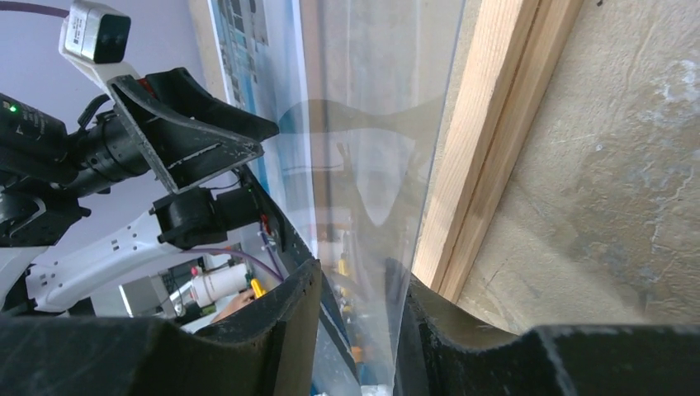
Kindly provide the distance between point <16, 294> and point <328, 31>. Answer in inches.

Roughly 22 in.

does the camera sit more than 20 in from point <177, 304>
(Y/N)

Y

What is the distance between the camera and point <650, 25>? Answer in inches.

I'd estimate 4 in.

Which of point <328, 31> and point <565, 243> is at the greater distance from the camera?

Probably point <328, 31>.

